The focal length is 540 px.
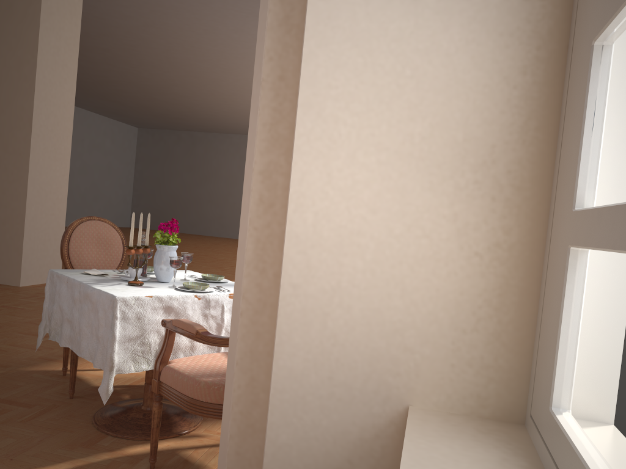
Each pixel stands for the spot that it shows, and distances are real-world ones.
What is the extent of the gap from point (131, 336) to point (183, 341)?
236 mm

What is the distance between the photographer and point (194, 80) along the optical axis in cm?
1264

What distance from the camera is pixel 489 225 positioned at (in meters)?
0.71

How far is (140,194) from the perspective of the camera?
21715mm

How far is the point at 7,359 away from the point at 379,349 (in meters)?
3.30

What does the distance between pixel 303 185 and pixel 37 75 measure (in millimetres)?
6107

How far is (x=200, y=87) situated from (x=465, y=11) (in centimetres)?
1344

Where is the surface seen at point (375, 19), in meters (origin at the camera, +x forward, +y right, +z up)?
(0.74, 0.09, 0.30)

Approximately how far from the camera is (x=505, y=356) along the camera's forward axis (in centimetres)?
71

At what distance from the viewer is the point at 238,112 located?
16215 mm

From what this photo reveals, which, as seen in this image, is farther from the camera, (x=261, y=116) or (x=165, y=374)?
(x=165, y=374)

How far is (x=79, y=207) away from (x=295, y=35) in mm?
19457

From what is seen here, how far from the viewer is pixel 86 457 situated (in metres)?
2.18

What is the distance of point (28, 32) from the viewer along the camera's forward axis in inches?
229

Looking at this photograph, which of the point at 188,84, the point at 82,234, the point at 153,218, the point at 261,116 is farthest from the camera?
the point at 153,218

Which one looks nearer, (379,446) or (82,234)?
(379,446)

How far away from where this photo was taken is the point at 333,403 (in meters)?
0.77

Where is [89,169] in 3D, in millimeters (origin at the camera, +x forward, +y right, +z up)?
(18999, -7831, 2513)

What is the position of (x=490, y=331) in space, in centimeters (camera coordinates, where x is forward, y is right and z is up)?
(72, 23, -12)

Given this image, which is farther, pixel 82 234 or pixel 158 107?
pixel 158 107

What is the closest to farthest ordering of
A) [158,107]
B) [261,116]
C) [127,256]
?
[261,116] → [127,256] → [158,107]

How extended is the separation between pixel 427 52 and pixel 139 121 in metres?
20.6

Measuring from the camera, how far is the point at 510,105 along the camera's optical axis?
706mm
